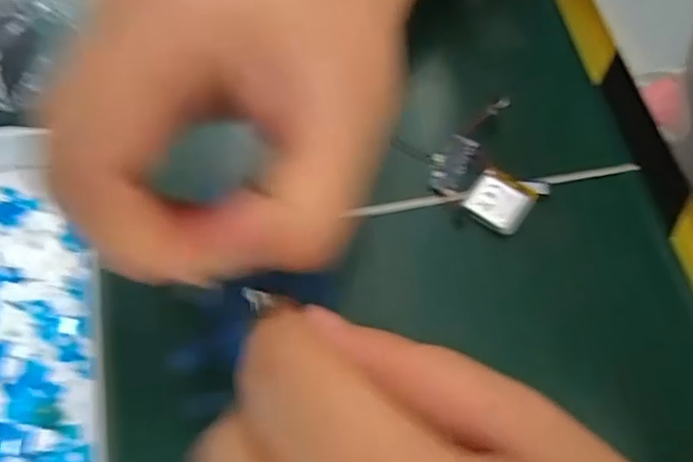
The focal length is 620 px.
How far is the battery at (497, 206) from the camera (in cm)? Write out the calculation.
Endpoints: (541, 184), (502, 236)
True span ≈ 2.6 cm
Apparent span = √((541 − 502)² + (236 − 184)²) = 65 px
Distance from the camera = focal length × true span / apparent span = 620 × 2.6 / 65 = 24.8 cm
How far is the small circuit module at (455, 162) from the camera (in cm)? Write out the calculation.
Endpoints: (455, 135), (455, 196)
True span ≈ 2.6 cm
Apparent span = 196 − 135 = 61 px
Distance from the camera = focal length × true span / apparent span = 620 × 2.6 / 61 = 26.4 cm
